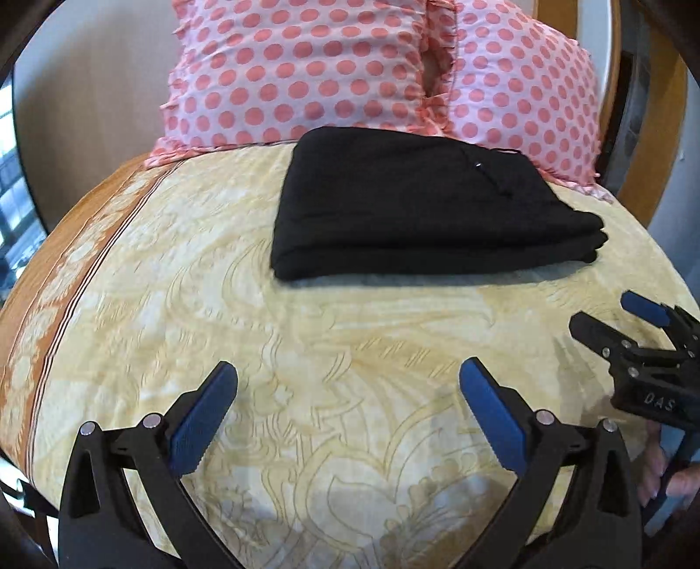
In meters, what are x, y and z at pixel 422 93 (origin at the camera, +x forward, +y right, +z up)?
(0.358, 0.123, 0.321)

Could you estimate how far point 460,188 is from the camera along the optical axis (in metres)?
0.225

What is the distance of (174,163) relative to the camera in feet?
1.071

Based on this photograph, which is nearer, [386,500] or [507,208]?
[386,500]

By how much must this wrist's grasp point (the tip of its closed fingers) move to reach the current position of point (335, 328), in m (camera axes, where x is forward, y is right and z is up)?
(0.013, -0.007, 0.012)

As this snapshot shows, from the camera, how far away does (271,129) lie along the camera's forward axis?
34.1cm

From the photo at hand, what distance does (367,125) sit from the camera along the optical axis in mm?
352

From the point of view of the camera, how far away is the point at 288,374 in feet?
0.403

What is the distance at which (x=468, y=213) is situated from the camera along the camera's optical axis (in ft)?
0.629

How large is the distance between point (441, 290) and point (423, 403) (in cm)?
7.7

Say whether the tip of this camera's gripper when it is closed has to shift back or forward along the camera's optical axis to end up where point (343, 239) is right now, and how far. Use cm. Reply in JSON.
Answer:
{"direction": "forward", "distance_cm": 2.5}

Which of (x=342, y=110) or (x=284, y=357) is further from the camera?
(x=342, y=110)

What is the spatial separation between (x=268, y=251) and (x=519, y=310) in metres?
0.179

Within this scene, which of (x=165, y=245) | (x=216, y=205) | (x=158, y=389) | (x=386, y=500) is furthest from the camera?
(x=216, y=205)

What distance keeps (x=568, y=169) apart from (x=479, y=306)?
47.1cm

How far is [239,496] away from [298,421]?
46 millimetres

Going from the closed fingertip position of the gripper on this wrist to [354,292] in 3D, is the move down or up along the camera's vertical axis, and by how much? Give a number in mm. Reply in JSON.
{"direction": "up", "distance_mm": 31}

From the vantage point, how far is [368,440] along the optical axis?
0.340 ft

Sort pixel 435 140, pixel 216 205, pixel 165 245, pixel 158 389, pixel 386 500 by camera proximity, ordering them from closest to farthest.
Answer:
pixel 386 500 < pixel 158 389 < pixel 165 245 < pixel 216 205 < pixel 435 140

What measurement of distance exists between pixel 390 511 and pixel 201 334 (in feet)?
0.427

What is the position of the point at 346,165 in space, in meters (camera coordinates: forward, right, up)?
(0.242, -0.003, 0.115)

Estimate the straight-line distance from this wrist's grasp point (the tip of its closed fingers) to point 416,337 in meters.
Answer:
0.039

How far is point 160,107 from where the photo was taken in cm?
31.7

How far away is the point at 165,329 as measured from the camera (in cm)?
13.2

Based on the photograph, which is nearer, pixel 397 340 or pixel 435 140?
pixel 397 340

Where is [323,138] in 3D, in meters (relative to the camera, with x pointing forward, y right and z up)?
(0.268, -0.029, 0.163)

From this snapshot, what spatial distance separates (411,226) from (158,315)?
16.7 cm
